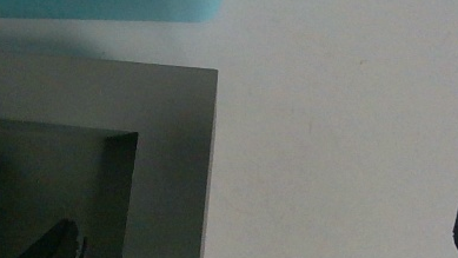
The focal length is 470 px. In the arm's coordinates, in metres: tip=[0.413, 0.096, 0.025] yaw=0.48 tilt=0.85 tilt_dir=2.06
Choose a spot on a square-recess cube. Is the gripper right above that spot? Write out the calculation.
Square-recess cube: at (168, 184)
Spot straight below the gripper: (228, 251)
Offset right in the image ≈ -0.019 m
Offset up in the image ≈ 0.013 m
Image right, in the arm's axes = (cos(yaw), sin(yaw)) = (cos(0.48), sin(0.48)) = (0.887, 0.462)
Image up, in the arm's axes = (-sin(yaw), cos(yaw)) = (-0.462, 0.887)
Move = offset right · image right + offset up · image up = -0.019 · (0.887, 0.462) + 0.013 · (-0.462, 0.887) = (-0.023, 0.003) m
Goal = tip + move = (0.413, 0.096) + (-0.023, 0.003) = (0.390, 0.099) m
Length of the move = √((-0.023)² + 0.003²) = 0.023 m
Lined up (within 0.02 m)? 0.023 ≥ 0.02, so no
